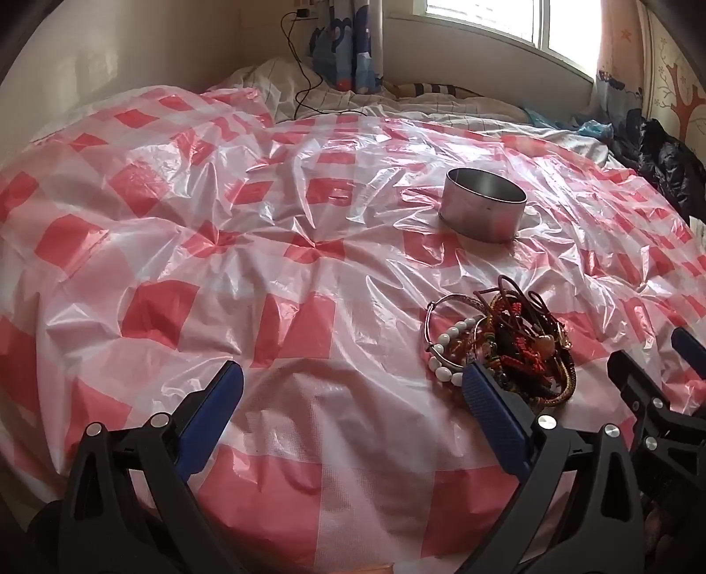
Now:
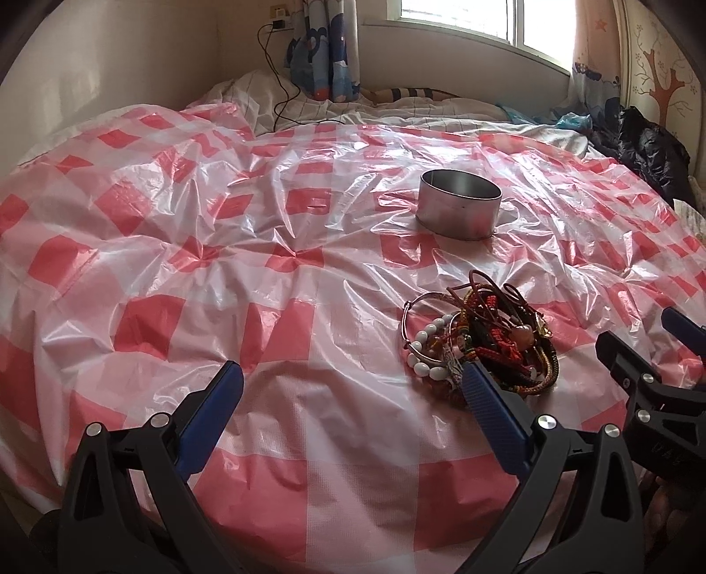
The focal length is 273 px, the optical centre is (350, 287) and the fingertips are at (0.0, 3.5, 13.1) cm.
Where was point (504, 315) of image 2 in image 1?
[526, 323]
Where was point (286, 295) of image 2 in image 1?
[306, 288]
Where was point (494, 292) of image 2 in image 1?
[519, 300]
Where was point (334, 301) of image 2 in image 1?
[355, 297]
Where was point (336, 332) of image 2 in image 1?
[357, 330]
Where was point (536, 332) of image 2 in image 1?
[557, 342]
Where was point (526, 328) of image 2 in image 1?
[548, 338]
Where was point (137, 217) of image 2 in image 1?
[152, 198]
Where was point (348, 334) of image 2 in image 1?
[369, 333]
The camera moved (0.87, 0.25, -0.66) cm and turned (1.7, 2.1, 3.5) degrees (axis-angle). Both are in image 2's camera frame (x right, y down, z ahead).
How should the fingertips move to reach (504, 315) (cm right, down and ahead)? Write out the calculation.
Same point in image 1: (526, 323)
Lens distortion: too large to triangulate
Depth ≈ 15.1 cm
Right of the camera ≈ 9.6 cm
Down from the camera ≈ 1.8 cm
Offset = (right, down, depth) - fingertips = (9.6, 1.8, 15.1) - (0.0, 3.5, 13.1) = (9.6, -1.7, 2.0) cm
Is that point where the fingertips would close? no
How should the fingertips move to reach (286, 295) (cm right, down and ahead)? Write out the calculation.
Same point in image 1: (306, 288)
Lens distortion: small
Corrected for the turn = (306, 288) rotated by (-1.7, -2.1, -3.5) degrees = (296, 299)
Shift in x = 296 - 286 = 10 px
Pixels from centre = 296 - 350 = -54 px
Depth = (focal length * move right - pixels from centre * move ahead) / shift = (273 * 0.87 - (-54) * (-0.66)) / 10 = (237.51 - 35.64) / 10 = 201.87 / 10 = 20.2 cm
Right of the camera = (x - centre x) * depth / focal length = (286 - 350) * 20.2 / 273 = -4.7 cm
Down from the camera = (y - centre y) * depth / focal length = (295 - 287) * 20.2 / 273 = 0.6 cm
Offset = (right, down, depth) - fingertips = (-4.7, 0.6, 20.2) - (0.0, 3.5, 13.1) = (-4.7, -2.9, 7.1) cm
Is that point where the fingertips would close? no
